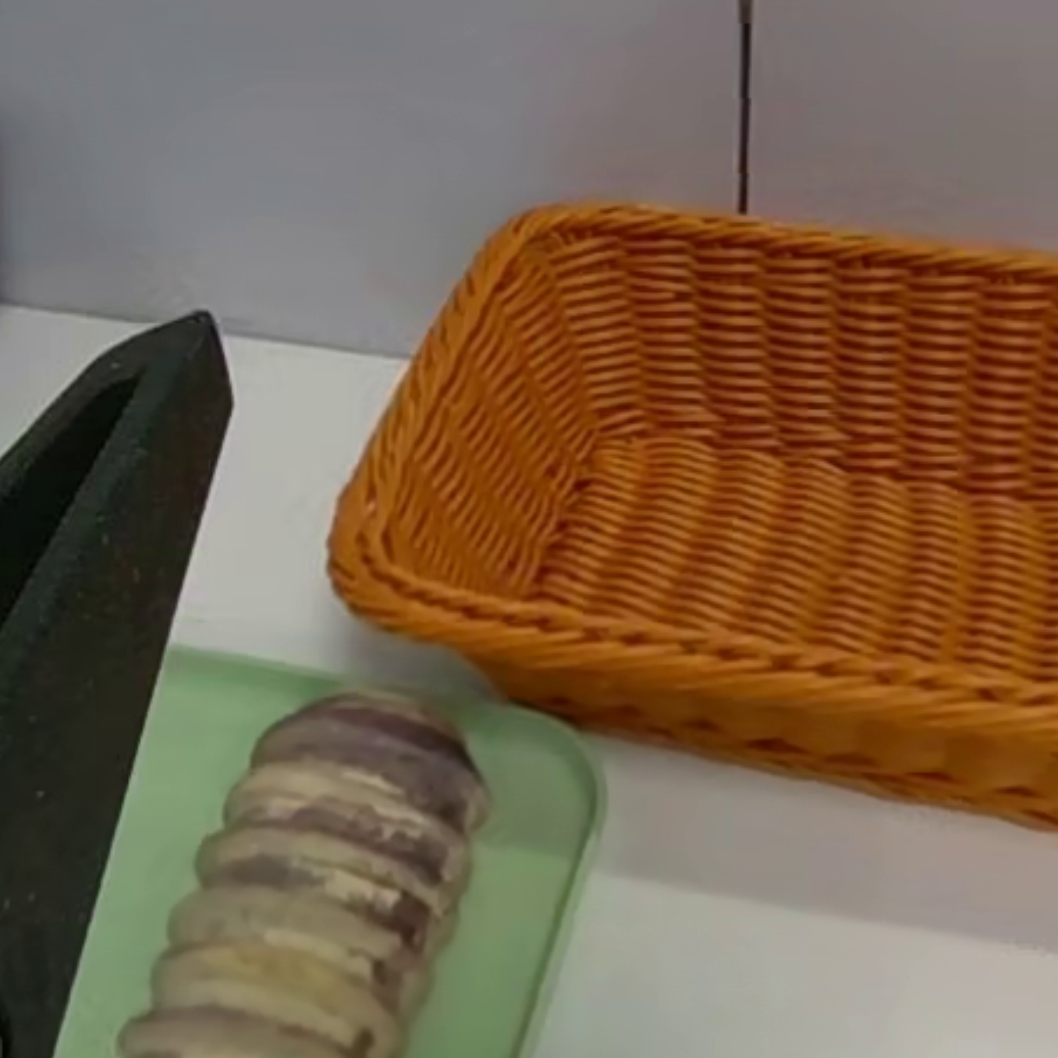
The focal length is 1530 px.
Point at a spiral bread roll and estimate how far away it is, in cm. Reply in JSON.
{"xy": [319, 916], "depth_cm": 37.3}
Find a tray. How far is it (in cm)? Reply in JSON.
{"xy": [204, 747], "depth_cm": 46.3}
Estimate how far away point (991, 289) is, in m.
0.500
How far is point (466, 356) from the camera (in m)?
0.476
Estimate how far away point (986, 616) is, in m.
0.485
